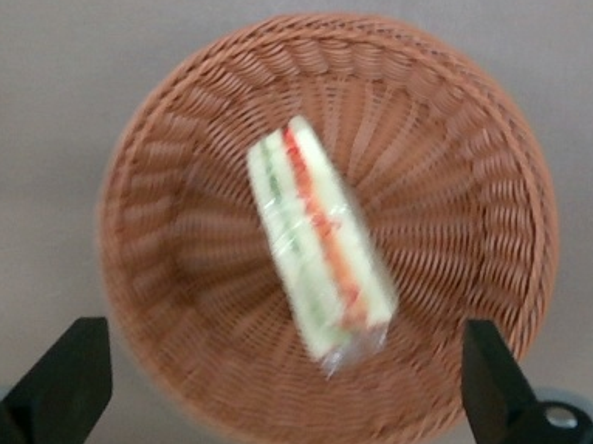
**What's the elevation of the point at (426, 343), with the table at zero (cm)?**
1.8

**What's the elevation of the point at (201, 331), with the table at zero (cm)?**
1.7

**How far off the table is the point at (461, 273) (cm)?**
1.5

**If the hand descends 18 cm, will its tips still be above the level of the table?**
yes

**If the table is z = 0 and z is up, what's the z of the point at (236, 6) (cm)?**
0.0

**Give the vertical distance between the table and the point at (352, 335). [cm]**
12.8

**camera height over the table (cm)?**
42.8

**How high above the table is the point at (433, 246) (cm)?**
1.5

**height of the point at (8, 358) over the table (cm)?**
0.0

